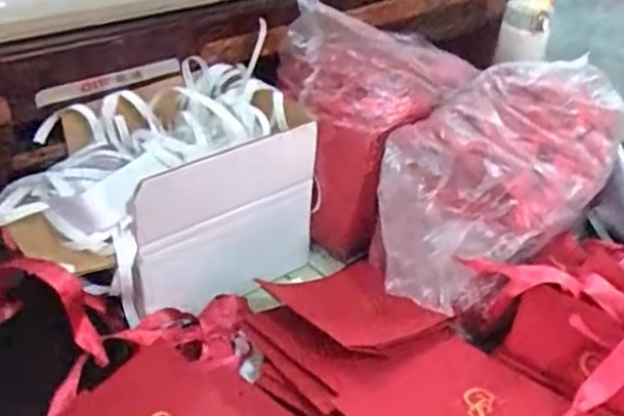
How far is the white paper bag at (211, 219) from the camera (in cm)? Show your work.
Edges: (315, 124), (140, 316)
Physical span ≈ 24.0 cm
Span in the image = √((315 - 140)² + (316 - 124)²) = 260 px
Focal length ≈ 660 px
Depth = focal length × physical span / span in the image = 660 × 24.0 / 260 = 60.9 cm
